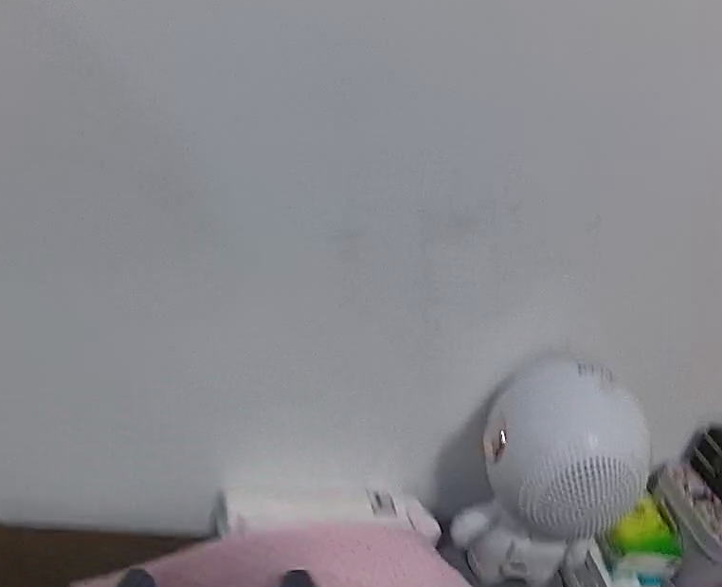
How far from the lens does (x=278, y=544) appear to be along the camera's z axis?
14.6cm

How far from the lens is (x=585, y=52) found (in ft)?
0.83

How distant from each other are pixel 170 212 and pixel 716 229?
24.4 centimetres

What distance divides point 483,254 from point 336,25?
0.358 ft

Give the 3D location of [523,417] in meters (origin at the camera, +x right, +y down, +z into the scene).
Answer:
(0.074, 0.053, 0.308)

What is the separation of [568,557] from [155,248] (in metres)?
0.24

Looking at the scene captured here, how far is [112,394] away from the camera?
27.9cm

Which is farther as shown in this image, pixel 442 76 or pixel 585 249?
pixel 585 249

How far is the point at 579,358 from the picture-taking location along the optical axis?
0.32m

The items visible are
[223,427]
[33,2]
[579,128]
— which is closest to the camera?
[33,2]

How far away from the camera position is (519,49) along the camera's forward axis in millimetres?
248

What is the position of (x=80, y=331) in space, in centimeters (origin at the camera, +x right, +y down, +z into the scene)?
(-11.0, 1.3, 26.2)

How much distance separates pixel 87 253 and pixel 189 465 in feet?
0.37

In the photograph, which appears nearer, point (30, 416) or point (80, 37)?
point (80, 37)

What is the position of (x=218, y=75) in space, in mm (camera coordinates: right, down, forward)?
(-46, -76, 230)

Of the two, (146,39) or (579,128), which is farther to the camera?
(579,128)

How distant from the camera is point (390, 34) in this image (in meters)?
0.24

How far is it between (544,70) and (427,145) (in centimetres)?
5.5

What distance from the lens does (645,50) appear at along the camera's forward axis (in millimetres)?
256

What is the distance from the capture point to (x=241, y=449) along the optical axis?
307 millimetres

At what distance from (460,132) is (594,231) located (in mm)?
78

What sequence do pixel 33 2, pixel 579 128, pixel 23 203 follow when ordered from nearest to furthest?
pixel 33 2 → pixel 23 203 → pixel 579 128

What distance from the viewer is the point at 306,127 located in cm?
24.6
